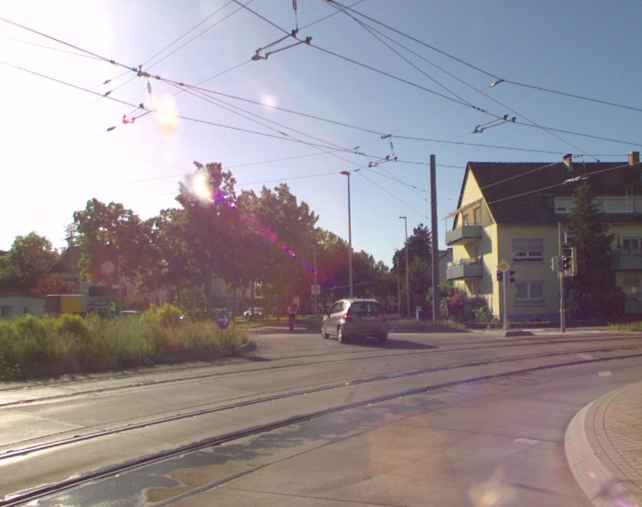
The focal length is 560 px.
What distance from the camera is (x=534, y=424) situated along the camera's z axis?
651 cm

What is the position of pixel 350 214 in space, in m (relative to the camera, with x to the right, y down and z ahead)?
(1.78, -2.06, 31.13)

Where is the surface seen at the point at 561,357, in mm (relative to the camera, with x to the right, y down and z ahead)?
(5933, 2533, 13130)

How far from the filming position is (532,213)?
3629 centimetres

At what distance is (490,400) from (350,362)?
5.56m

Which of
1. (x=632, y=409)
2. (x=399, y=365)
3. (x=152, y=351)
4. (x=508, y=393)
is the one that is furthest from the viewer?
(x=152, y=351)

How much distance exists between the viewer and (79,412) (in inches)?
317

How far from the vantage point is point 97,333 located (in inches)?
552

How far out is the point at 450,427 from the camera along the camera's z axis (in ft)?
20.9

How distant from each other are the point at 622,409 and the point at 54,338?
507 inches

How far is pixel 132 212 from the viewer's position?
52.0 metres

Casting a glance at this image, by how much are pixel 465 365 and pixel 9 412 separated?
8854 mm

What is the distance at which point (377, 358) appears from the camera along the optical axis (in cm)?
1431

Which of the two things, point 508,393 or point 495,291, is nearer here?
point 508,393

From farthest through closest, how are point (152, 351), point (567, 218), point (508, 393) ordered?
1. point (567, 218)
2. point (152, 351)
3. point (508, 393)

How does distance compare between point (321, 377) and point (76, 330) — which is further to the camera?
point (76, 330)

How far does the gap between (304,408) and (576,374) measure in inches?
232

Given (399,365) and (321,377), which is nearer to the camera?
(321,377)

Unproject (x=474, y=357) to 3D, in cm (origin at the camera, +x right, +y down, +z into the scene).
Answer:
(389, 260, 1356)

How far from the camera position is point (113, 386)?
10454mm

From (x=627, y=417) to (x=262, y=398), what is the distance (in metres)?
5.22

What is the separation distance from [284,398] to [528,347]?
401 inches

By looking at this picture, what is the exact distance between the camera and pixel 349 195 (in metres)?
31.2
